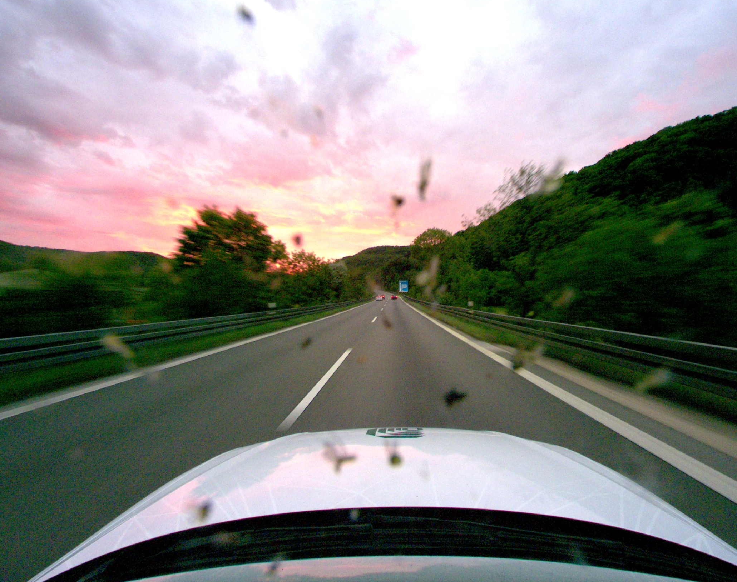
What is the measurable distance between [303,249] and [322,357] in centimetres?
4984

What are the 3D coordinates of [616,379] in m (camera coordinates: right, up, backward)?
(4.49, -1.59, -5.98)

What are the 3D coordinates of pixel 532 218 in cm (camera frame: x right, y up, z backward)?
(1616, 703, -3317)

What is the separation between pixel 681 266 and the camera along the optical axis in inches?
681

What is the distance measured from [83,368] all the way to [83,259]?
6.25 meters

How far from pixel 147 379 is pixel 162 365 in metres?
1.77

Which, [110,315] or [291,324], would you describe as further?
[291,324]

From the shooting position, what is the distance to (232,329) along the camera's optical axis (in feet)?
46.0

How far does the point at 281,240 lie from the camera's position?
56286 millimetres

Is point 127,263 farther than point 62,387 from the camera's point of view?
Yes

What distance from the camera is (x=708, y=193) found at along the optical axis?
20.9 metres

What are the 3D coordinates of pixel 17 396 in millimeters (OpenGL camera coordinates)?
(-5472, -1643, -5761)

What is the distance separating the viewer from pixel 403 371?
7147mm

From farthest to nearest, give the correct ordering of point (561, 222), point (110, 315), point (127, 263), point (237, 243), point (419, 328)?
point (237, 243)
point (561, 222)
point (419, 328)
point (127, 263)
point (110, 315)

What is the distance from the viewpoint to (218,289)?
1948 centimetres

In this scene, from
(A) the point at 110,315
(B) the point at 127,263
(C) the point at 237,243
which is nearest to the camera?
(A) the point at 110,315

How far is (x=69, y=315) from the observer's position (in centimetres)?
1075

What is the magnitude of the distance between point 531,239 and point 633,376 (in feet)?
91.2

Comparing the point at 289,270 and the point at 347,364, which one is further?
the point at 289,270

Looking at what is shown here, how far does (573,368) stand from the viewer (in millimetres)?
7193

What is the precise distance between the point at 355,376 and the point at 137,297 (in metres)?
10.5

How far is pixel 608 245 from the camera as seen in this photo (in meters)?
17.5

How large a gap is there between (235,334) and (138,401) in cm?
822
